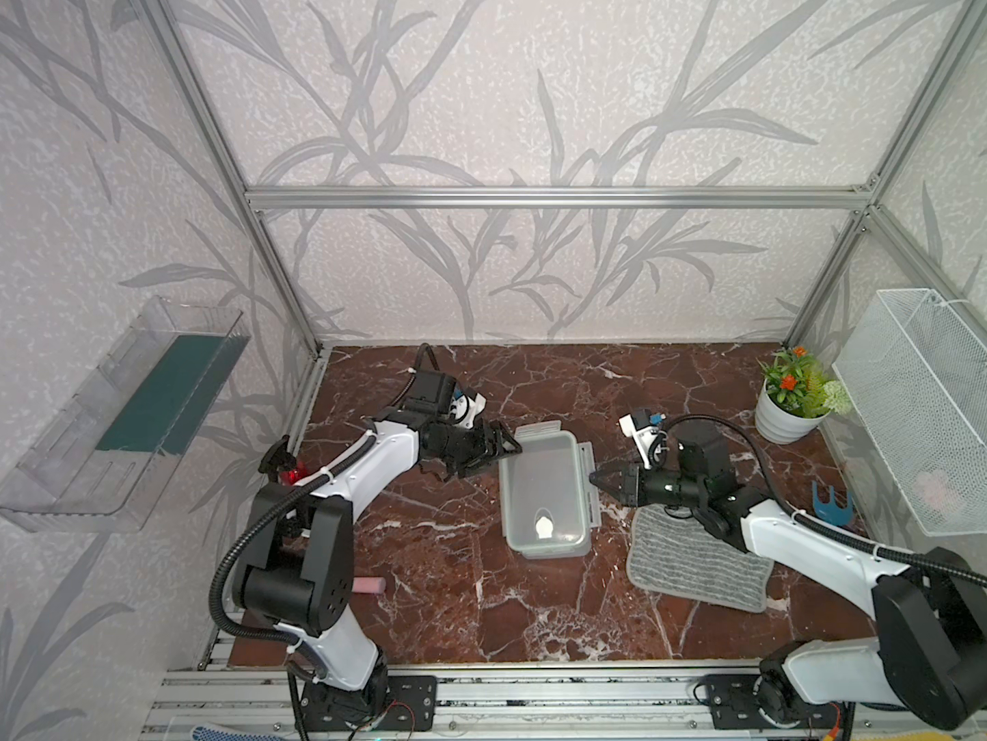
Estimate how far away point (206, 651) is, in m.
0.84
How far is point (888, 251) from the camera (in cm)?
90.8
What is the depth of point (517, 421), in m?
1.09
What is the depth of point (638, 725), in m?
0.74
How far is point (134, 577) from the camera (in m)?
0.72
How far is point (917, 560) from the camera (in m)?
0.47
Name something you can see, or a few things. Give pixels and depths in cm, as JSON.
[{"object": "white wire basket", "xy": [978, 449], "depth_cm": 62.1}, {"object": "aluminium frame rails", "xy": [865, 198], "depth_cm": 95.2}, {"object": "potted plant white pot", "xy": [774, 423], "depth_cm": 99.0}, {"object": "green sponge pad", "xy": [166, 417], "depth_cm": 62.8}, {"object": "pink item in basket", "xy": [933, 486], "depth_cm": 76.4}]
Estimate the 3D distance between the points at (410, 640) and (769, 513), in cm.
58.2
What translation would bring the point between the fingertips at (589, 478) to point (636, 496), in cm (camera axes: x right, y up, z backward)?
5.7, -0.9, 9.3
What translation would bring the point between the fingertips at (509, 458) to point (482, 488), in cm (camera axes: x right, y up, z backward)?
-5.8, -7.3, -9.2
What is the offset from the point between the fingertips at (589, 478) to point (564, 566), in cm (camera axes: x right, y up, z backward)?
-3.8, -16.5, -5.9
